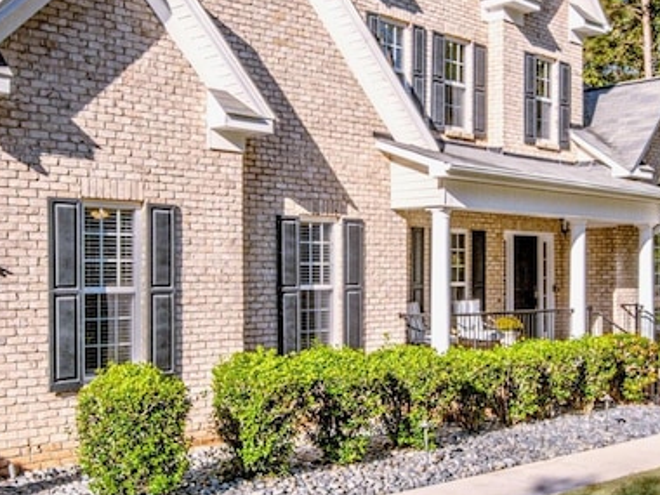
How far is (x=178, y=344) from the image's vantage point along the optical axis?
33.2ft

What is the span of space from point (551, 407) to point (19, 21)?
843 cm

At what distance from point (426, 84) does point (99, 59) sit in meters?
6.80

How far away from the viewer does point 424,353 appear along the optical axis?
1026cm

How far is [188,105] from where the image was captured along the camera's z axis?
10.3 m

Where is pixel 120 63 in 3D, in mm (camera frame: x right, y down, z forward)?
(-2286, -2013, 9748)

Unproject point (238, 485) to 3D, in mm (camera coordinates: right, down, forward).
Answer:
(-879, 2297, 8484)

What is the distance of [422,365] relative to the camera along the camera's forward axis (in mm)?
9898

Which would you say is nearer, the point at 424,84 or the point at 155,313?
the point at 155,313

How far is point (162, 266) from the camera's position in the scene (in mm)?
9896

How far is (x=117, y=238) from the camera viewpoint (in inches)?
385

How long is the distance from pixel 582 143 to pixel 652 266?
9.31 feet

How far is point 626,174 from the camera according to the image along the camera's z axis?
56.2 feet

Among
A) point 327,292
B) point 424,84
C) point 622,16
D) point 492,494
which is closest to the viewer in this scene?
point 492,494

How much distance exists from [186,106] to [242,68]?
0.80m

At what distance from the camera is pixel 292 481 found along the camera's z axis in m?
8.64

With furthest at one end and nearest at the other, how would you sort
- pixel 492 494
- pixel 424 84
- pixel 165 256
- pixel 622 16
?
pixel 622 16 → pixel 424 84 → pixel 165 256 → pixel 492 494

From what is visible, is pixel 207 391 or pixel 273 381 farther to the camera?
pixel 207 391

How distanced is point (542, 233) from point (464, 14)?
464 cm

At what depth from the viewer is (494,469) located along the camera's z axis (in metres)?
9.44

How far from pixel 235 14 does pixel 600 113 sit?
1073cm

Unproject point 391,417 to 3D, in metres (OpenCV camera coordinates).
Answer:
(0.70, 1.93, 9.89)

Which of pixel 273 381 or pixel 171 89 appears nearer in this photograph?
pixel 273 381
